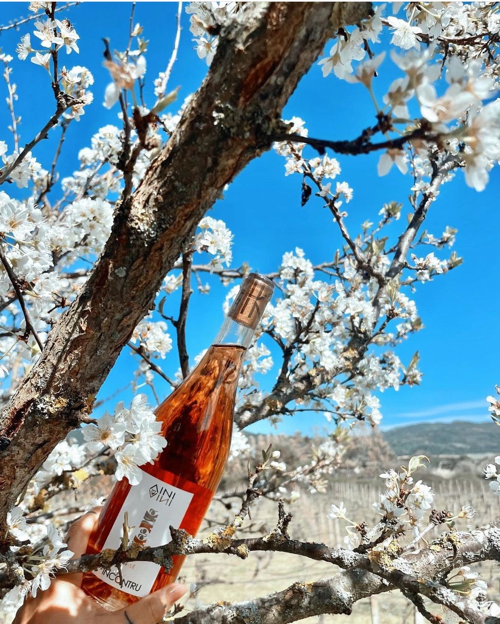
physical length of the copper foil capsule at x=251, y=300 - 4.8 centimetres.
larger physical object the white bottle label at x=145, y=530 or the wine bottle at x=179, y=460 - The wine bottle.
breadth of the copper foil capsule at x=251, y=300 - 2.7 centimetres.
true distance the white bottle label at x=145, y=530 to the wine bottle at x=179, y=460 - 6.8 centimetres.
